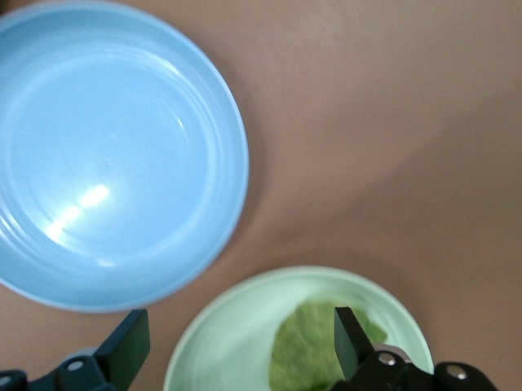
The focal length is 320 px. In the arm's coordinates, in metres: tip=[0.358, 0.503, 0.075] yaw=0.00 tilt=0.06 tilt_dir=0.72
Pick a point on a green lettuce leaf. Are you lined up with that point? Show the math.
Green lettuce leaf: pixel (310, 354)
Where the gripper would land: (243, 265)
Offset right in the image ≈ 0.048 m
Offset up in the image ≈ -0.062 m
Image right, in the arm's axes = (cos(yaw), sin(yaw)) = (cos(0.00), sin(0.00)) = (1.000, 0.000)
Image up, in the arm's axes = (-sin(yaw), cos(yaw)) = (0.000, 1.000)
Move = offset right × image right + offset up × image up = 0.048 × (1.000, 0.000) + (-0.062) × (0.000, 1.000) = (0.048, -0.062) m
Goal = tip + move = (0.358, 0.503) + (0.048, -0.062) = (0.406, 0.441) m
Distance to move = √(0.048² + (-0.062)²) = 0.078 m
Lined up (within 0.02 m)? 0.078 ≥ 0.02, so no
